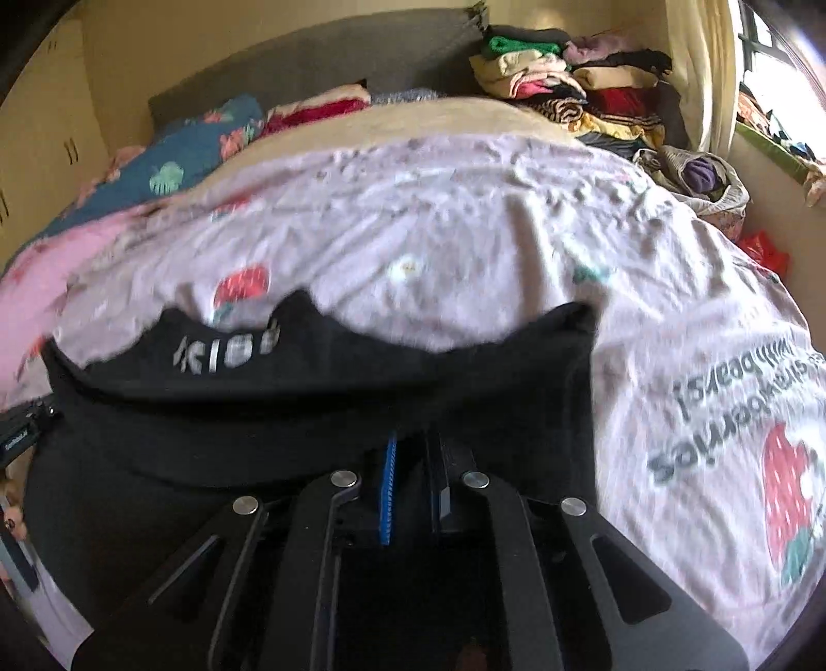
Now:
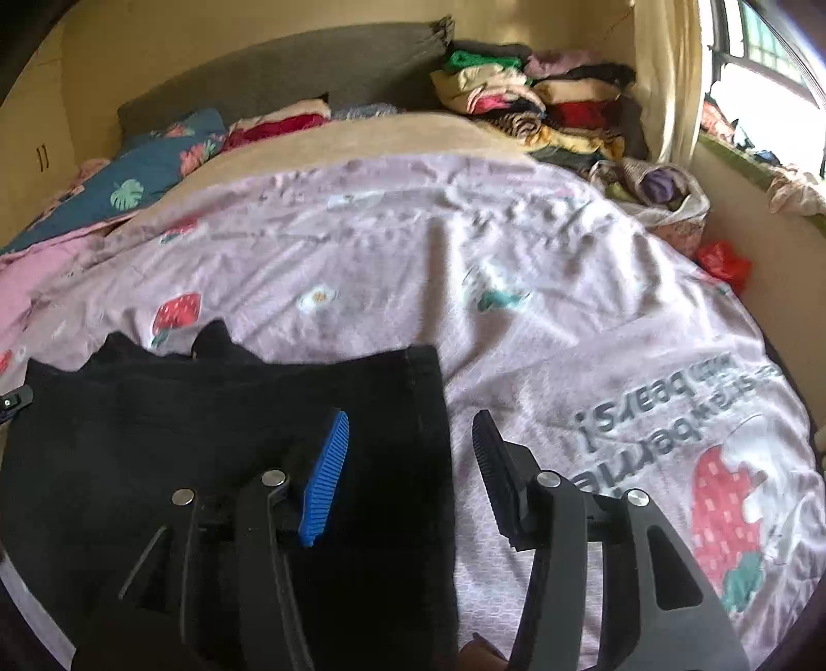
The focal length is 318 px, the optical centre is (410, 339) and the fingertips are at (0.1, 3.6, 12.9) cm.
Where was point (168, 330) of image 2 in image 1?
[233, 303]
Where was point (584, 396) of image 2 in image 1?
[678, 369]
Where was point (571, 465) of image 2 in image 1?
[672, 433]
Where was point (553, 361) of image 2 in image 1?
[651, 334]
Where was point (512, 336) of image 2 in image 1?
[611, 309]
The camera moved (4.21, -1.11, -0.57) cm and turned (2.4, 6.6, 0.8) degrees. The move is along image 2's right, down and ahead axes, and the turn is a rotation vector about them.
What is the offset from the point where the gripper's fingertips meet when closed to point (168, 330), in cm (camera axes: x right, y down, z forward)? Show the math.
In image 1: (233, 303)
Lens distortion: too large to triangulate
Depth by eye ≈ 22.3 cm
Right of the camera ≈ -21.6 cm
Down from the camera ≈ -0.8 cm
Offset = (right, down, depth) - fingertips = (-21.6, -0.8, 22.3) - (0.1, 3.6, 12.9) = (-21.7, -4.4, 9.4) cm
Between the fingers? no
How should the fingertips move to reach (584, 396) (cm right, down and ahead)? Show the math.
In image 1: (678, 369)
Lens distortion: too large to triangulate
Depth by eye ≈ 15.9 cm
Right of the camera ≈ 9.9 cm
Down from the camera ≈ 3.3 cm
Offset = (right, down, depth) - fingertips = (9.9, 3.3, 15.9) - (0.1, 3.6, 12.9) = (9.8, -0.3, 3.0) cm
Between the fingers? no
